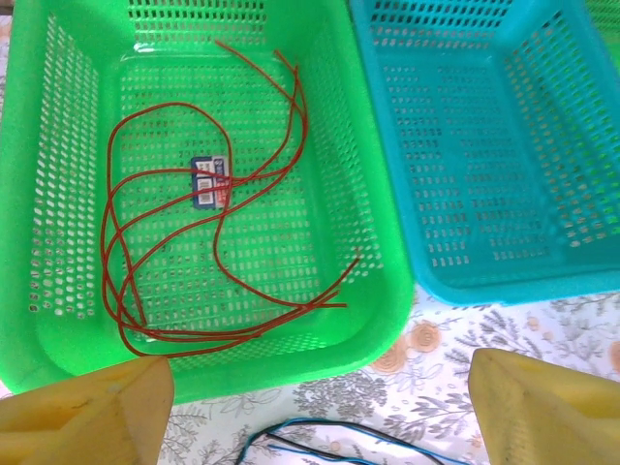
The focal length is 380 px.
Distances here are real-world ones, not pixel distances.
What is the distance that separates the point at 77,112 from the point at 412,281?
30.9 cm

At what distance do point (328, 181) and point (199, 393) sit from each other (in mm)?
217

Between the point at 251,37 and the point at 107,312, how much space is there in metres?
0.314

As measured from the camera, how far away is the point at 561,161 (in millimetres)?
409

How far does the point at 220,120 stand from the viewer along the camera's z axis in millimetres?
387

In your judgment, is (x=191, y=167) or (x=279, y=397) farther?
(x=191, y=167)

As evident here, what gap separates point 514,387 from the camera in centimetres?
7.4

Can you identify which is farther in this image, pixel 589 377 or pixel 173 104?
pixel 173 104

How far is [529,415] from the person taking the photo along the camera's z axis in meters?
0.070

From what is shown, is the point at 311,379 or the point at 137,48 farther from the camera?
the point at 137,48

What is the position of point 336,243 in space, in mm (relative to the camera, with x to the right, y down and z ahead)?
(21, 10, 346)

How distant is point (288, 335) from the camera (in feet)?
1.040

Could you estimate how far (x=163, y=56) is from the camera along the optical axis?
1.301 feet

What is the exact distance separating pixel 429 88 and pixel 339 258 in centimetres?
25.6

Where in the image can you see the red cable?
(254, 174)

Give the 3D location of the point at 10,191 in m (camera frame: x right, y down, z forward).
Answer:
(-0.191, -0.026, 0.235)

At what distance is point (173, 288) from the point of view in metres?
0.326

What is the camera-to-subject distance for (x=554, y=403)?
65 mm
